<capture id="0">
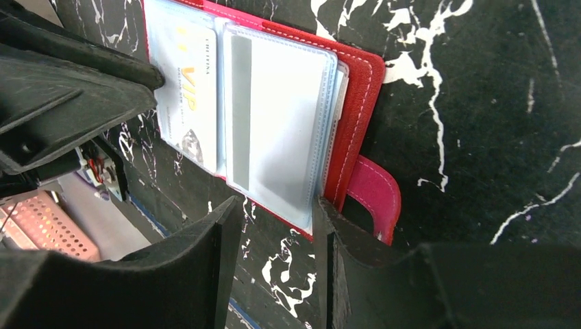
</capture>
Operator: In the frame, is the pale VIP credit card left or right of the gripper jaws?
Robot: Left
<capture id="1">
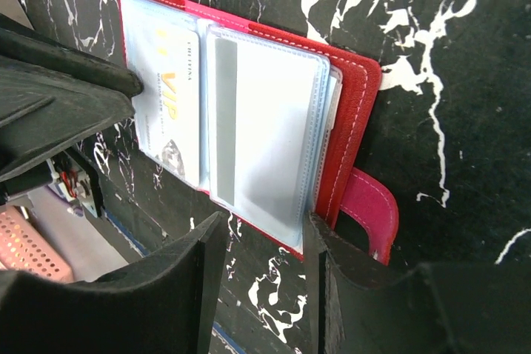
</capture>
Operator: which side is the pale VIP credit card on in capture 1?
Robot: Left
